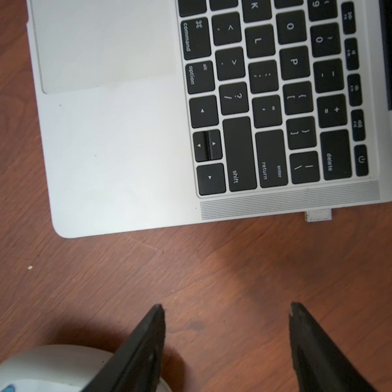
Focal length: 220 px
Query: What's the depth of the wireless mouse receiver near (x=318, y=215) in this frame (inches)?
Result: Approximately 5.0 in.
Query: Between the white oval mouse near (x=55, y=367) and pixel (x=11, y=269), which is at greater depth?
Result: Pixel (x=11, y=269).
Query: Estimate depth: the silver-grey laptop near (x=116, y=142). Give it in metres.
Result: Approximately 0.149 m.
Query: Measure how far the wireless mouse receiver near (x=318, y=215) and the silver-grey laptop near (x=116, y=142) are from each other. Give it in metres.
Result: Approximately 0.135 m.
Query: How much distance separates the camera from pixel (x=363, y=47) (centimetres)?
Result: Approximately 11.3 cm.
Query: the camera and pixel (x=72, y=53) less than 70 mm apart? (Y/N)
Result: N.
